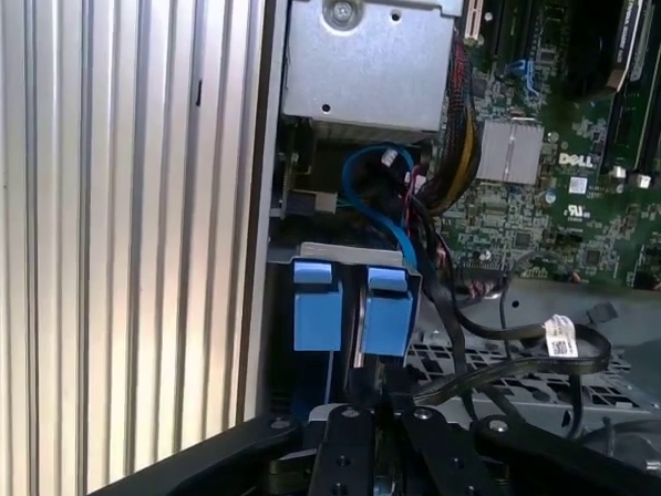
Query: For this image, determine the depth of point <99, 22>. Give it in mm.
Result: It's 320 millimeters away.
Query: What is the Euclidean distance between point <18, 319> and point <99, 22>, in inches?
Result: Straight line: 9.4 inches.
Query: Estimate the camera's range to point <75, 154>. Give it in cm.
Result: Estimated at 33.4 centimeters.
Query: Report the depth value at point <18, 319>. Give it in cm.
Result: The camera is 35.4 centimeters from point <18, 319>.
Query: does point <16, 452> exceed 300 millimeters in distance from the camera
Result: yes
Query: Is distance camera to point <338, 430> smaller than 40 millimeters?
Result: no
